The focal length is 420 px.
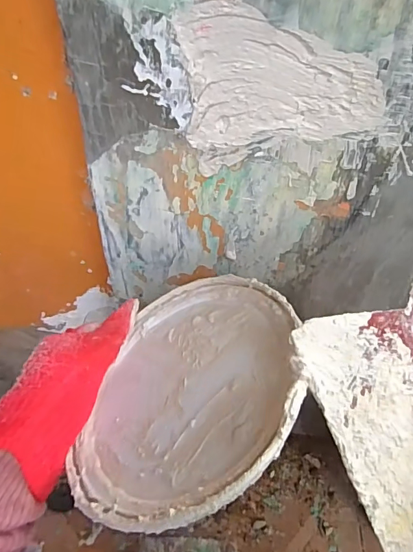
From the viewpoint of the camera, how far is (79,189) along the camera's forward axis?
1.453 feet

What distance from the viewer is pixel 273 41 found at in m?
0.289

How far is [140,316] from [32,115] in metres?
0.198

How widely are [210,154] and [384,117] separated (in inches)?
5.88

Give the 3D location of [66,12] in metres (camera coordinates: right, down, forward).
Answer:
(-0.094, -0.180, 0.286)

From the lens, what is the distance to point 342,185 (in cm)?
37.7

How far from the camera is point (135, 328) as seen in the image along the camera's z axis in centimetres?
37.6

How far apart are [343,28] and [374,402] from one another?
262mm

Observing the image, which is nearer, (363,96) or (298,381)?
(298,381)

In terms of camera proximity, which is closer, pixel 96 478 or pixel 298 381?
pixel 298 381

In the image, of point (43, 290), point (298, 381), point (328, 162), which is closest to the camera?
point (298, 381)

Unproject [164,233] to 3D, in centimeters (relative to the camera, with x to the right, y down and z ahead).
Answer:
(-4.0, -4.5, 43.3)

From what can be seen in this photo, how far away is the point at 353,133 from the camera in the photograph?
337 millimetres

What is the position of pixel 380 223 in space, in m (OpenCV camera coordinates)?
(0.176, -0.054, 0.406)

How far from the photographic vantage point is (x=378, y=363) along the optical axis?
0.284 meters

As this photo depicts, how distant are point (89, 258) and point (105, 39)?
27.0cm

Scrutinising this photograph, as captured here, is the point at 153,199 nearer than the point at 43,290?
Yes

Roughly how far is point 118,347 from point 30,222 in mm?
200

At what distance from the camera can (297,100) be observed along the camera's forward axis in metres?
0.320

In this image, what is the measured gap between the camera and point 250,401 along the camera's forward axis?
282 mm

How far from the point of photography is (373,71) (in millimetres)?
297

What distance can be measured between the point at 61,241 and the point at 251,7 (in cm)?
32.7

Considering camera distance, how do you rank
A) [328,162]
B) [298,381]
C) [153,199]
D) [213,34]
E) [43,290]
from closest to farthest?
[298,381] → [213,34] → [328,162] → [153,199] → [43,290]
